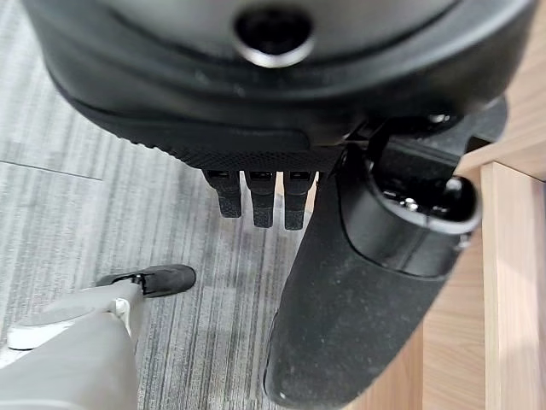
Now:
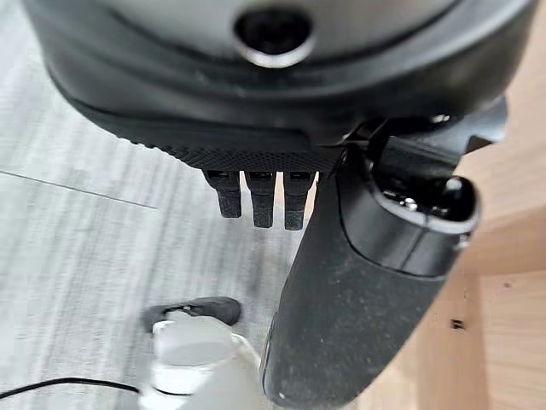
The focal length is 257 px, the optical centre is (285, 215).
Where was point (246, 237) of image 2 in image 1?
[199, 207]
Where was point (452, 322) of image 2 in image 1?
hidden
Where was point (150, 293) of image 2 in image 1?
[101, 264]
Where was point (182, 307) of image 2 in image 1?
[133, 276]
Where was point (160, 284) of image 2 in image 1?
[112, 254]
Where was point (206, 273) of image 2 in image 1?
[158, 243]
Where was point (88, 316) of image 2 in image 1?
[41, 287]
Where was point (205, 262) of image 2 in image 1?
[156, 232]
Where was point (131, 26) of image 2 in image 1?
on the gripper
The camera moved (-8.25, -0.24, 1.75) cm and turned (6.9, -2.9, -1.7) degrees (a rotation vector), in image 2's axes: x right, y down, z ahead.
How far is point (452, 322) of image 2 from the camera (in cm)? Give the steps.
Match in image 1: hidden, so can't triangulate
Depth ≈ 59.6 cm
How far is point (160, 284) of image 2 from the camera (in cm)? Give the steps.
Match in image 1: (112, 254)
Lens distortion: small
Without the rotation = (112, 254) rotated by (-6.9, 2.9, 1.7) degrees = (125, 280)
Shift in x = 125 − 160 = -35 px
Pixels from centre = 125 − 285 = -160 px
Depth = (focal length × move right − pixels from centre × move ahead) ÷ shift = (257 × (-8.25) − (-160) × 1.75) ÷ (-35) = (-2120.25 − (-280)) ÷ (-35) = -1840.25 ÷ (-35) = 52.6 cm
